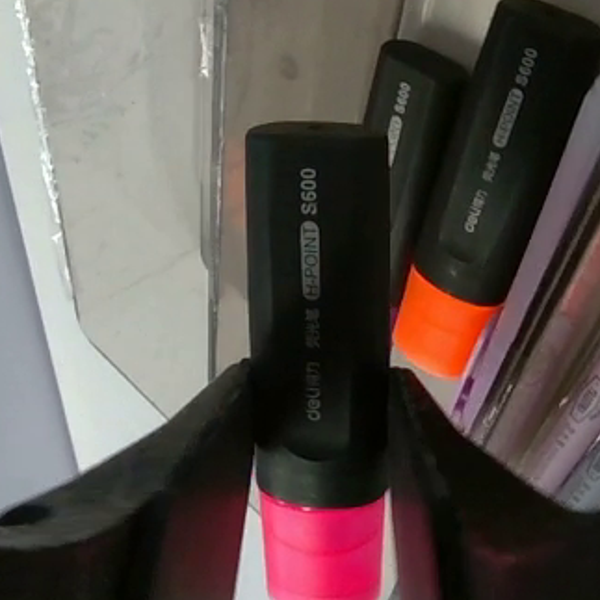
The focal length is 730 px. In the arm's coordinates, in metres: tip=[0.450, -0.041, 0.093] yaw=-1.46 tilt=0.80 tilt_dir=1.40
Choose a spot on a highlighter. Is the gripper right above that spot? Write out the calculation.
Highlighter: at (320, 318)
Going straight down, the gripper lands at: (489, 268)
Offset right in the image ≈ 0.006 m, ignoring height (the point only appears left of the landing spot because of the viewpoint)
Offset up in the image ≈ 0.026 m, ignoring height (the point only appears below the landing spot because of the viewpoint)
Image right, in the arm's axes = (cos(yaw), sin(yaw)) = (cos(-1.46), sin(-1.46)) = (0.111, -0.994)
Image up, in the arm's axes = (-sin(yaw), cos(yaw)) = (0.994, 0.111)
Move = offset right * image right + offset up * image up = 0.006 * (0.111, -0.994) + 0.026 * (0.994, 0.111) = (0.027, -0.003) m
New position = tip + move = (0.450, -0.041) + (0.027, -0.003) = (0.477, -0.044) m
Length of the move = sqrt(0.027^2 + (-0.003)^2) = 0.027 m
Lined up (within 0.02 m)? 0.027 >= 0.02, so no
